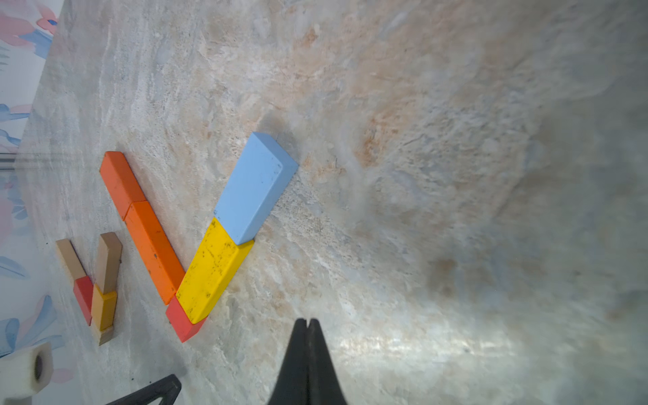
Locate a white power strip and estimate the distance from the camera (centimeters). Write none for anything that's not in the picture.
none
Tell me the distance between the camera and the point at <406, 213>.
10.6 centimeters
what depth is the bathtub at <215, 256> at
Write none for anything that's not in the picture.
none
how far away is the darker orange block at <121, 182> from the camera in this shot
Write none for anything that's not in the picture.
21.5 centimeters
